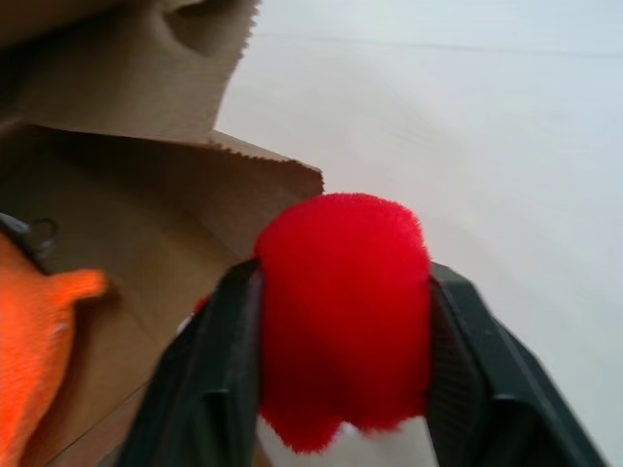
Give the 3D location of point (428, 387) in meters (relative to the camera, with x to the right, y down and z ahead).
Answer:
(0.023, 0.029, 0.072)

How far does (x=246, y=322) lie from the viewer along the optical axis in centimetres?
6.7

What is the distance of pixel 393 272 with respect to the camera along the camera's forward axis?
0.236 feet

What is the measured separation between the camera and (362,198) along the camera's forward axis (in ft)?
0.285

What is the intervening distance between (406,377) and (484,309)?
1.8cm

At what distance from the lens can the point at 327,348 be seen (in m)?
0.070

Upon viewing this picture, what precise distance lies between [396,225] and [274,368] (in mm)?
38

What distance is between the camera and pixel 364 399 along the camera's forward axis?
0.229 feet

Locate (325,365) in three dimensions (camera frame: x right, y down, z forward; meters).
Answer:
(0.004, 0.024, 0.071)

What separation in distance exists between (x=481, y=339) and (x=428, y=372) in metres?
0.015

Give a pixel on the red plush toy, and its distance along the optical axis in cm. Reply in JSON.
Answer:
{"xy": [341, 312], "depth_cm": 7.0}

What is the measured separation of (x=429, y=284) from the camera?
0.248 ft

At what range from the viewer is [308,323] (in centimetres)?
7.2

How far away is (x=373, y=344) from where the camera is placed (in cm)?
6.9

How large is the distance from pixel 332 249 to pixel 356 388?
0.085 ft
